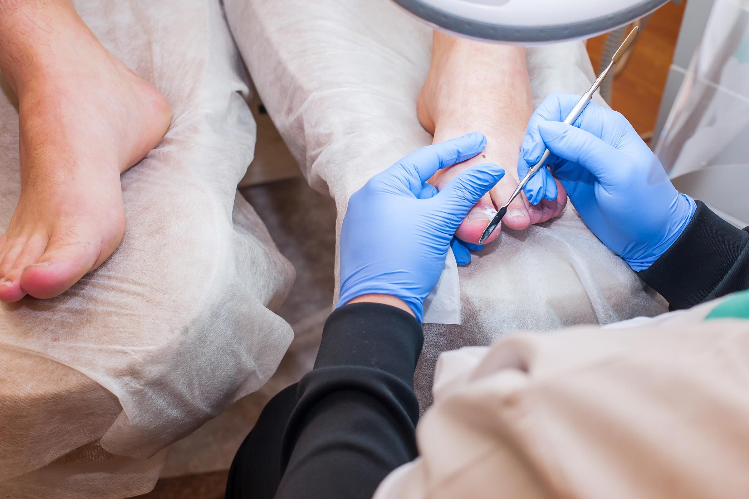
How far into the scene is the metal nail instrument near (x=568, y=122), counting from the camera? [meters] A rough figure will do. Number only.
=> 0.44
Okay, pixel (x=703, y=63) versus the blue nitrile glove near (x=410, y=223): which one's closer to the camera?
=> pixel (x=703, y=63)
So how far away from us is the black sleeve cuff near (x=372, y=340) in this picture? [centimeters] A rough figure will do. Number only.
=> 38
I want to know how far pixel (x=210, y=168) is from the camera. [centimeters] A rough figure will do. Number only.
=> 54
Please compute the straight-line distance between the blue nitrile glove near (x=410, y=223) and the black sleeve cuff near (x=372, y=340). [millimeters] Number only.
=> 96
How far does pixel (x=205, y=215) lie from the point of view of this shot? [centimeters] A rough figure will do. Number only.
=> 49
